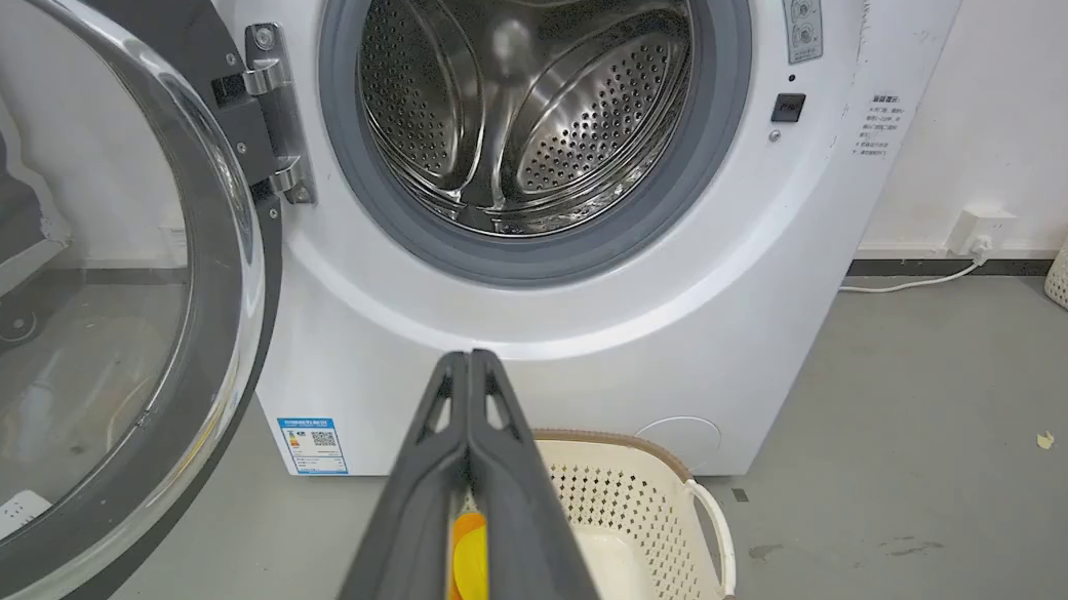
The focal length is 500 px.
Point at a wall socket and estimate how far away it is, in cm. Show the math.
Location: (985, 222)
Endpoints: (969, 257), (993, 208)
Size in the image = √((993 − 969)² + (257 − 208)²) = 55 px
Actual size ≈ 10.2 cm
Distance from the camera = focal length × actual size ÷ size in the image = 500 × 10.2 ÷ 55 = 92.7 cm
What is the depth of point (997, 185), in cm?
93.0
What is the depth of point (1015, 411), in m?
0.749
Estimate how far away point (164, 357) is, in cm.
34.2
